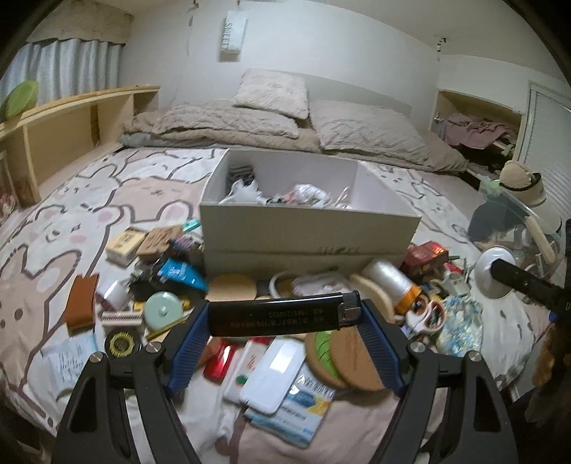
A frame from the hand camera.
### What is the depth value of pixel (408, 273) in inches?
12.3 in.

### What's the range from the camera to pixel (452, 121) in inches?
40.1 in.

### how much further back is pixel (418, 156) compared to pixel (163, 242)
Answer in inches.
26.6 in.

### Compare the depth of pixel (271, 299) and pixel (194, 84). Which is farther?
Pixel (194, 84).

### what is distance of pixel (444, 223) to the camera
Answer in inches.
21.1 in.

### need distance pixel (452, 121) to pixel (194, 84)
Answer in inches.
69.2 in.

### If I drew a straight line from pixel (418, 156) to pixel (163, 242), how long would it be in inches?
49.1 in.

